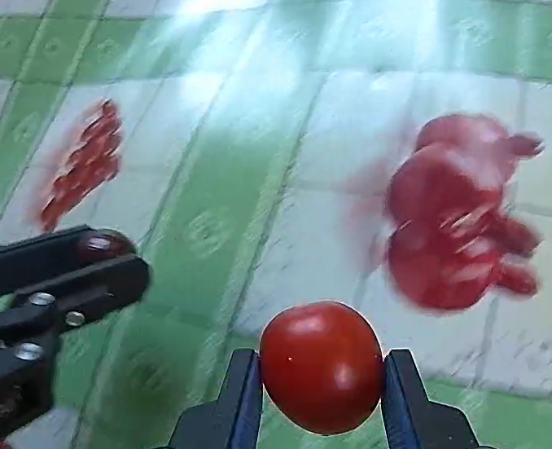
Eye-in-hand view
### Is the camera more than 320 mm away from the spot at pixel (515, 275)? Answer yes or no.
no

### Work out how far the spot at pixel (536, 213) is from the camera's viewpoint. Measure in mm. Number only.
171

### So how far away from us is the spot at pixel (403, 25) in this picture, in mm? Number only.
242

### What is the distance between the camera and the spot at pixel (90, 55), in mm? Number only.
340

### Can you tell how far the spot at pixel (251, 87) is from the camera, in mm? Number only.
260

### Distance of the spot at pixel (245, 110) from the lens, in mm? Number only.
254

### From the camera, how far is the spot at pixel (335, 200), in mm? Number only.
208

